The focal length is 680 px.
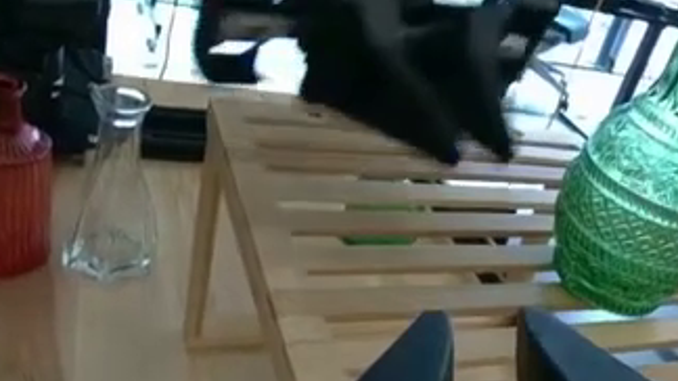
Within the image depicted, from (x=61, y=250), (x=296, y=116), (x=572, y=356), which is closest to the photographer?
(x=572, y=356)

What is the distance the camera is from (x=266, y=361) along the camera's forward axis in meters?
0.452

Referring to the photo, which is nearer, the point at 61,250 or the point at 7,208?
the point at 7,208

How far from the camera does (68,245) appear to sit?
509 mm

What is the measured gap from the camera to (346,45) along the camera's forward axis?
0.281 meters

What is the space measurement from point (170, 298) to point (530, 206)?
0.265 metres

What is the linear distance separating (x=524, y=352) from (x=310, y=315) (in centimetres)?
15.5

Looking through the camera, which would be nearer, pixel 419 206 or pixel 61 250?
pixel 419 206

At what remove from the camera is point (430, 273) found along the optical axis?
0.930ft

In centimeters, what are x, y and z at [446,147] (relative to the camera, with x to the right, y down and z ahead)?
(4.4, -1.7, 27.1)

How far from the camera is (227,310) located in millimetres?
482

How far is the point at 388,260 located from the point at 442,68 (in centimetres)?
9.0

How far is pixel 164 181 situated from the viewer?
621 mm

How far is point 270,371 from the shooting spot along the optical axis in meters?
0.444

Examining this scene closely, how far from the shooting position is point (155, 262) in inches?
20.36

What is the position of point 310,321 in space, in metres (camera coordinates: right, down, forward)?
(-0.009, 0.046, 0.240)

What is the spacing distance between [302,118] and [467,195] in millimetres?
105

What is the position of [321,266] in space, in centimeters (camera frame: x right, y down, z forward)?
(-0.6, 3.0, 26.8)

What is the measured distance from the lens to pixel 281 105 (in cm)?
39.6

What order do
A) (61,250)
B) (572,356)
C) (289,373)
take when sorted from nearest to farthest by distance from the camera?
(572,356) < (289,373) < (61,250)

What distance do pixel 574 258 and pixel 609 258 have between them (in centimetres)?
1.7

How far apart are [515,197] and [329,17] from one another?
5.68 inches
